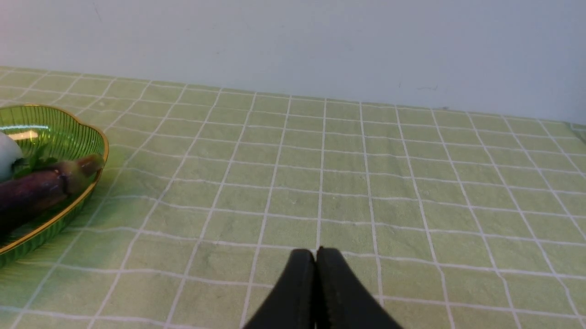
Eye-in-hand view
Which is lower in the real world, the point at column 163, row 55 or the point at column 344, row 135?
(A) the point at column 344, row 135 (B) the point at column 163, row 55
(A)

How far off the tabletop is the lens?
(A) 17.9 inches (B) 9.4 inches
(B)

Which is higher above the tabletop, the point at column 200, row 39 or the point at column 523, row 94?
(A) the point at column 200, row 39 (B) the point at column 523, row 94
(A)

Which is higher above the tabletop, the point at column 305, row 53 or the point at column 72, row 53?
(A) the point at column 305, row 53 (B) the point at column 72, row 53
(A)

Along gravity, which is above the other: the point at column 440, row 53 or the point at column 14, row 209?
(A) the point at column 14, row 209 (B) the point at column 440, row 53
(B)

